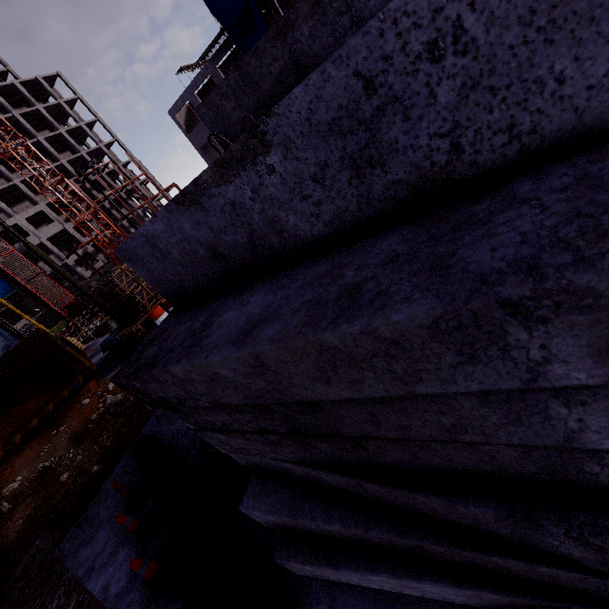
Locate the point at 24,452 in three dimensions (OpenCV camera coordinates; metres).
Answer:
(-9.46, 5.00, 10.28)

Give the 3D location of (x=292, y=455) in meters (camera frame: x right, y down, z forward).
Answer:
(-0.06, 0.82, 1.66)

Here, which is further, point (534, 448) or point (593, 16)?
point (534, 448)

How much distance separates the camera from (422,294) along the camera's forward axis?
69 centimetres

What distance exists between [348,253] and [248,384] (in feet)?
2.04

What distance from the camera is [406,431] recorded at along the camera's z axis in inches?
41.7

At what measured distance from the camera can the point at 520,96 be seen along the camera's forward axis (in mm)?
732

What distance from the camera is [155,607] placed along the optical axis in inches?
129

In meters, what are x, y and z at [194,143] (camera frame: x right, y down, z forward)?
(-13.03, -19.12, 36.09)

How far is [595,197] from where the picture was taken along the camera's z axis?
1.98 feet

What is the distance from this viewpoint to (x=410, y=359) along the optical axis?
77 centimetres

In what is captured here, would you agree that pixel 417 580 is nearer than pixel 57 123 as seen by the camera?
Yes

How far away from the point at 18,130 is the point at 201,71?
134ft

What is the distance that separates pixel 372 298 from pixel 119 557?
5554mm

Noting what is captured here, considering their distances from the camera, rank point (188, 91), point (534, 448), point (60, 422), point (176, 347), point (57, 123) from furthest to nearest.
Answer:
point (57, 123) > point (188, 91) > point (60, 422) > point (176, 347) > point (534, 448)

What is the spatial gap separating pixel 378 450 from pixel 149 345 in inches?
53.3

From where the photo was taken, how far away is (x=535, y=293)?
0.54 metres

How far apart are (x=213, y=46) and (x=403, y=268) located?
3727 cm

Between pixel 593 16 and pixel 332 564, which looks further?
pixel 332 564

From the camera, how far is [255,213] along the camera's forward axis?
1.28 meters

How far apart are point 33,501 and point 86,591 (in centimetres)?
483

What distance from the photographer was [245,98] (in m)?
2.54

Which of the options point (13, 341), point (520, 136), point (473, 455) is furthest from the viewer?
point (13, 341)
